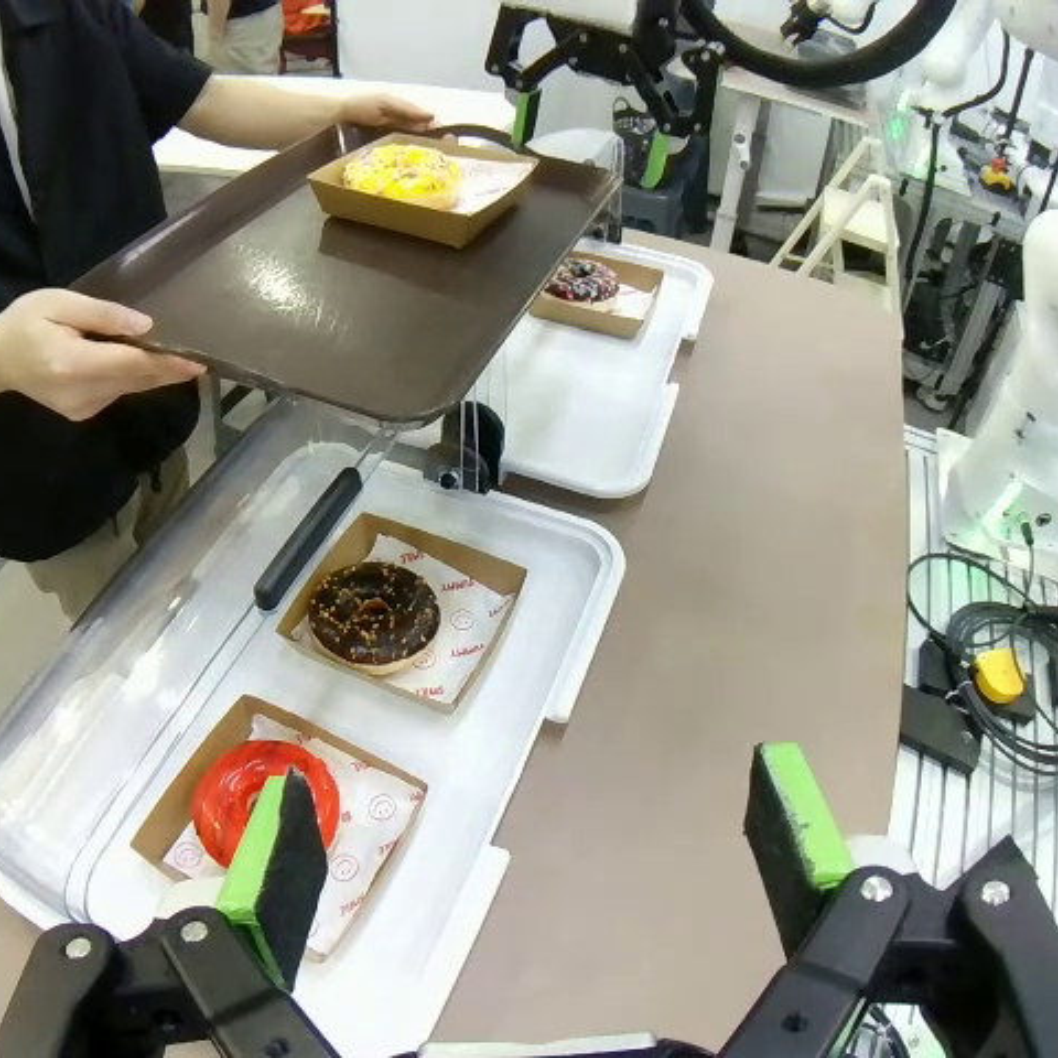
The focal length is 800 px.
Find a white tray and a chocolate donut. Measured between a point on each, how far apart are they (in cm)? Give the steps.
White tray: pixel (378, 997), depth ≈ 40.5 cm
Chocolate donut: pixel (371, 616), depth ≈ 56.0 cm
Difference in the image plane ≈ 20.9 cm
Depth difference = 56.0 - 40.5 = 15.5 cm
Distance = sqrt(difference in the image plane^2 + depth difference^2) = sqrt(20.9^2 + 15.5^2) = 26.0 cm
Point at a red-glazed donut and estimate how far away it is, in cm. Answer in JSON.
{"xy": [225, 799], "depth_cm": 46.0}
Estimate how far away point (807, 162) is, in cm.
279.2
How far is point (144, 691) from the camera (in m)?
0.523
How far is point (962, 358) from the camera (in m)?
2.143
